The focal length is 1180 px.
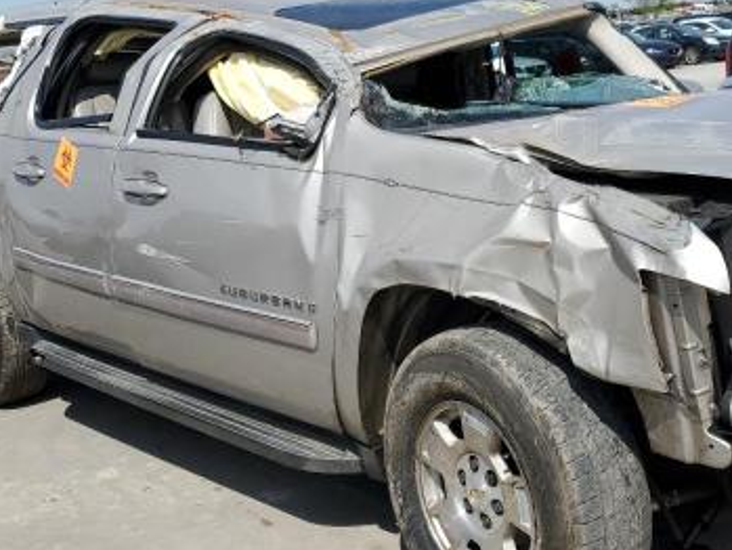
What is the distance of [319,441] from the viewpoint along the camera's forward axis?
3817 millimetres

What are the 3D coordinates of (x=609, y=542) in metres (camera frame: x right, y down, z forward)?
(0.61, 0.67, 2.91)

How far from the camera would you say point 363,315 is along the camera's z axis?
3455 mm

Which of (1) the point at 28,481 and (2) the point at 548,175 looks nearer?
(2) the point at 548,175

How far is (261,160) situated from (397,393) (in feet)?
3.03

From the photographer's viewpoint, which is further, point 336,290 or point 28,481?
point 28,481

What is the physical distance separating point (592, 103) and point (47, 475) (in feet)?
8.79

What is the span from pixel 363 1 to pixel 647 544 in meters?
2.39

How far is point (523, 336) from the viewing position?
10.3ft

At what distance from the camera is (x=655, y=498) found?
3.15 m

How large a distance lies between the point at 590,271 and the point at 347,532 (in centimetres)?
176

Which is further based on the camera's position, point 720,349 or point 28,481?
point 28,481

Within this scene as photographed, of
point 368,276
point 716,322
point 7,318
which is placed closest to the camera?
point 716,322

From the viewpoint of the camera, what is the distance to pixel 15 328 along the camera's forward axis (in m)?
5.51

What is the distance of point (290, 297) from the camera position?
3.67 m

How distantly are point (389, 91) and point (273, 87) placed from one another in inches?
15.7

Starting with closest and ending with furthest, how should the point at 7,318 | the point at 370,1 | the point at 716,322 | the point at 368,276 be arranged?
1. the point at 716,322
2. the point at 368,276
3. the point at 370,1
4. the point at 7,318

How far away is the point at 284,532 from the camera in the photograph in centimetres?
420

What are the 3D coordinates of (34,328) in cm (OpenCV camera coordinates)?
(-147, 24, 540)

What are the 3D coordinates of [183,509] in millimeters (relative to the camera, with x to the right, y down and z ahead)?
(-681, 878, 4490)

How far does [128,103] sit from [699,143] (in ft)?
7.38

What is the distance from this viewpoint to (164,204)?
4138mm

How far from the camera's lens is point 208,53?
434 centimetres
